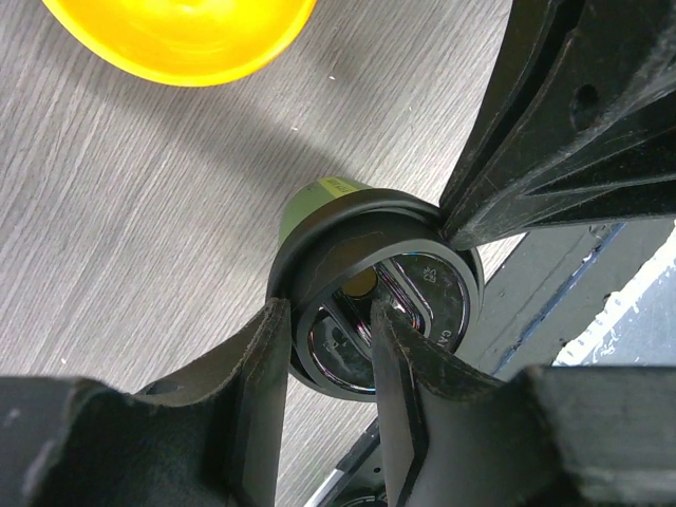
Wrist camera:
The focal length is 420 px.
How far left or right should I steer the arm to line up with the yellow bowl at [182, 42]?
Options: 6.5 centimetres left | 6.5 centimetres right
6.5 centimetres left
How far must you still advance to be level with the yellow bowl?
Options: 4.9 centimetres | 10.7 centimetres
10.7 centimetres
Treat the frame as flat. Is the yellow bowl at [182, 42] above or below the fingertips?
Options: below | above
above
